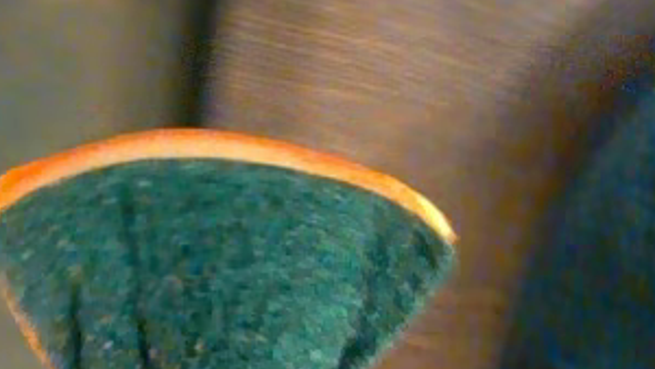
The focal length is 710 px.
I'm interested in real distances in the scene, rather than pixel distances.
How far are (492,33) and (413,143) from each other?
48mm

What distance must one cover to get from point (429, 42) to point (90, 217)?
0.20m

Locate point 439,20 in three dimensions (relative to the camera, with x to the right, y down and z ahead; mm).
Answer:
(37, -56, 255)

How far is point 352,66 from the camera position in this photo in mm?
246

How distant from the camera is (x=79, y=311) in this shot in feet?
0.25

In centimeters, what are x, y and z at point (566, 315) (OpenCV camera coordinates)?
(8.4, 4.7, 26.6)

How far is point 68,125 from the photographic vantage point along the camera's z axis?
0.704 feet

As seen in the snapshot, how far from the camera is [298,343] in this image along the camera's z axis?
3.09 inches

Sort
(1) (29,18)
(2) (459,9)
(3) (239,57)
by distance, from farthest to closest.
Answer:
(2) (459,9), (3) (239,57), (1) (29,18)

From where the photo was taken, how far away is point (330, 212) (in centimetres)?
8.1

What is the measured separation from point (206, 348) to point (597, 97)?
0.756 ft

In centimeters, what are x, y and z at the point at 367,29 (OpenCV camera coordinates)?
(1.2, -5.2, 24.7)

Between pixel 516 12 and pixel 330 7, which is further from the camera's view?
pixel 516 12

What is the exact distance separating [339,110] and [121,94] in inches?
2.88

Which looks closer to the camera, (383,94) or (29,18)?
(29,18)

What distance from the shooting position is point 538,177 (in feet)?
0.88

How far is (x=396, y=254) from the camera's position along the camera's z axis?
0.277ft

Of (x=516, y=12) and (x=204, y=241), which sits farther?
(x=516, y=12)

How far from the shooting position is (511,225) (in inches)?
10.39

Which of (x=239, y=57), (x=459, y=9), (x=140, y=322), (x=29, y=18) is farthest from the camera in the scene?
(x=459, y=9)

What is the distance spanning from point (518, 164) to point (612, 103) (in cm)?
4.2

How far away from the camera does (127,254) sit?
76 millimetres
